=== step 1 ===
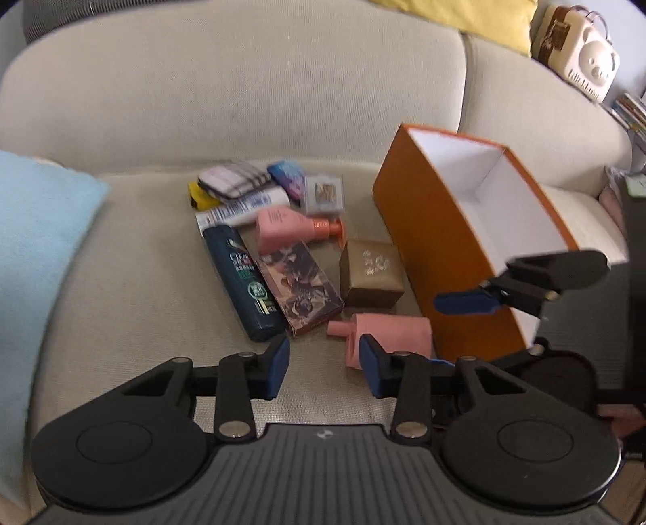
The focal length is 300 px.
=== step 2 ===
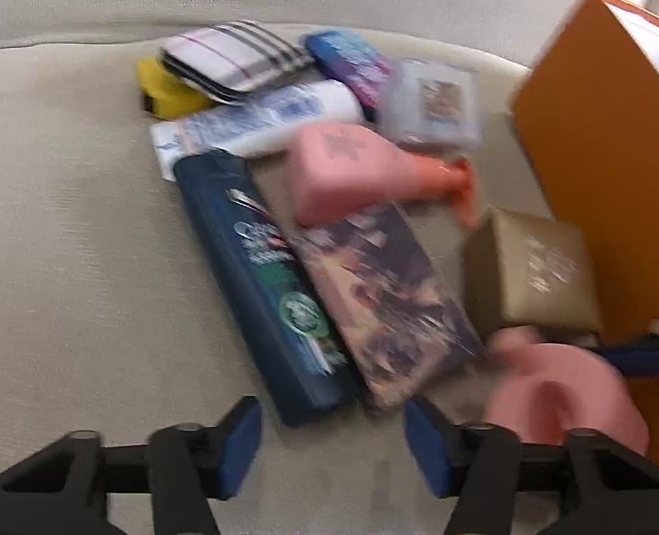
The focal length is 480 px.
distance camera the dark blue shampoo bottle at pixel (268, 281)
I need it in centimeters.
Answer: approximately 20.1 centimetres
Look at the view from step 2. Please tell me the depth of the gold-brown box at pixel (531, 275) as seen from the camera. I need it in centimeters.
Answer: approximately 21.3 centimetres
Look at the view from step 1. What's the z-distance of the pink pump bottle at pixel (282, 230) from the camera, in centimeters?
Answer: approximately 31.5 centimetres
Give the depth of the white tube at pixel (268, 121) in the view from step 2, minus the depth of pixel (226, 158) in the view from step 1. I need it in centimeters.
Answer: -18.4 centimetres
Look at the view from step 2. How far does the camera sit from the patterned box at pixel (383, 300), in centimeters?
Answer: approximately 21.6 centimetres
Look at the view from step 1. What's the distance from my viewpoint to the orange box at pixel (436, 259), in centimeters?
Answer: approximately 30.3 centimetres
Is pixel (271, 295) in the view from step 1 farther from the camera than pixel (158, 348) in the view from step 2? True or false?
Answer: true
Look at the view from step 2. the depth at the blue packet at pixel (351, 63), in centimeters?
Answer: approximately 30.1 centimetres
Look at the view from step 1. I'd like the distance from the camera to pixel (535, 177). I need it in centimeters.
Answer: approximately 62.7 centimetres
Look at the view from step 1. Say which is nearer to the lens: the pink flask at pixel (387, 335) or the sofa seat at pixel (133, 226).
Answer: the pink flask
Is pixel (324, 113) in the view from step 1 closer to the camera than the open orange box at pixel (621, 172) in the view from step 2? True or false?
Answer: false
